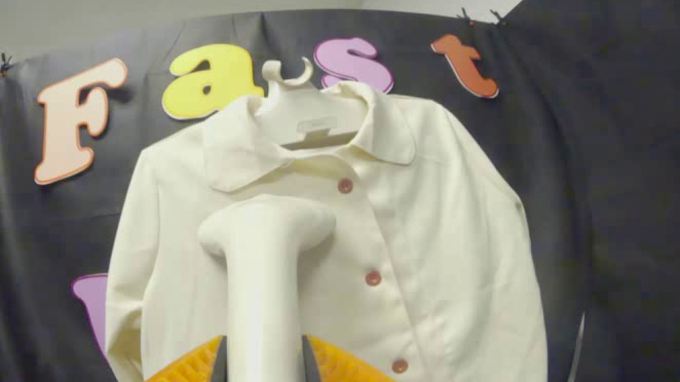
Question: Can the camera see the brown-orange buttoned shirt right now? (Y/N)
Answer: N

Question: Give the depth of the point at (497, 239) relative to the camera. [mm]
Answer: 352 mm

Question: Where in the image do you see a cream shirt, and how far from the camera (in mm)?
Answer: (427, 267), 319 mm

